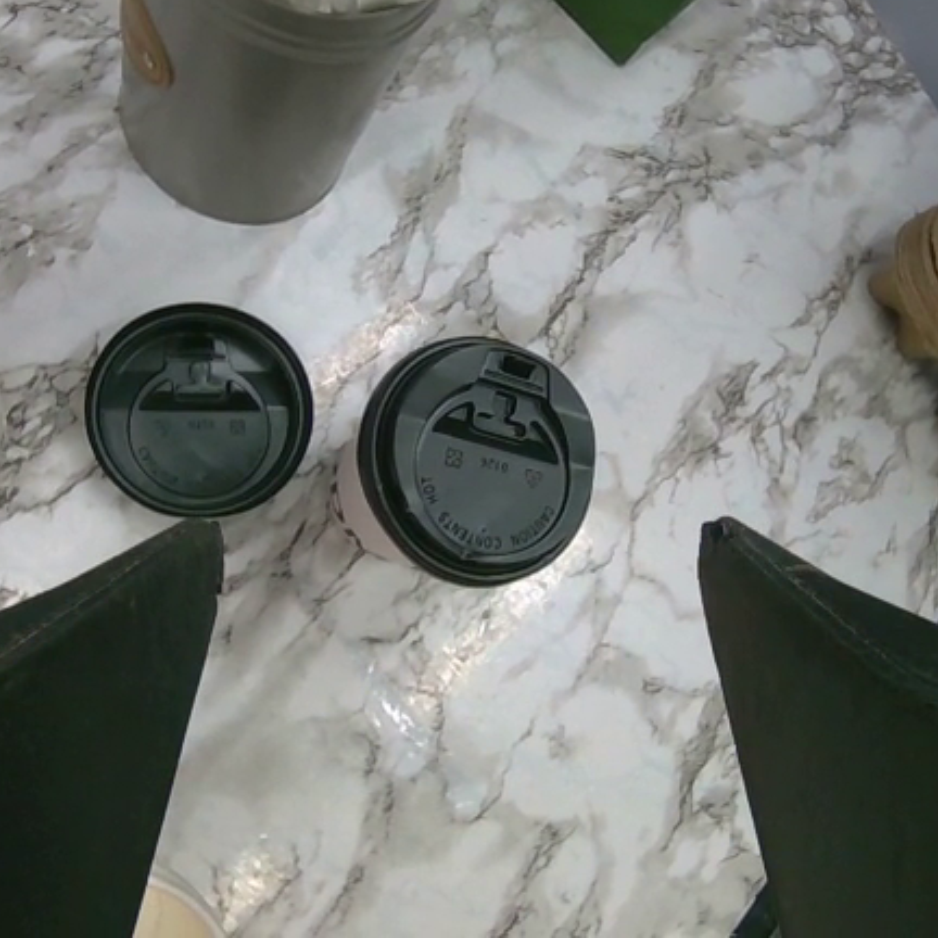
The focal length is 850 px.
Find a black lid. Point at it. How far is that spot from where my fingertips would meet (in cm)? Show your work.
Where the fingertips would meet: at (455, 534), depth: about 14.9 cm
Black lid: at (198, 396), depth: about 36.8 cm
Ahead = object depth - fingertip depth = 36.8 - 14.9 = 21.9 cm
Right of the fingertips: about -12.1 cm
Down from the fingertips: about -3.2 cm
Straight-line distance = sqrt(ahead^2 + right^2 + down^2) = sqrt(21.9^2 + (-12.1)^2 + (-3.2)^2) = 25.2 cm
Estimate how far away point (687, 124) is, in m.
0.531
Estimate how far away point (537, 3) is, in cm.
49.9
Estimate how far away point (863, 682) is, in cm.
8.4
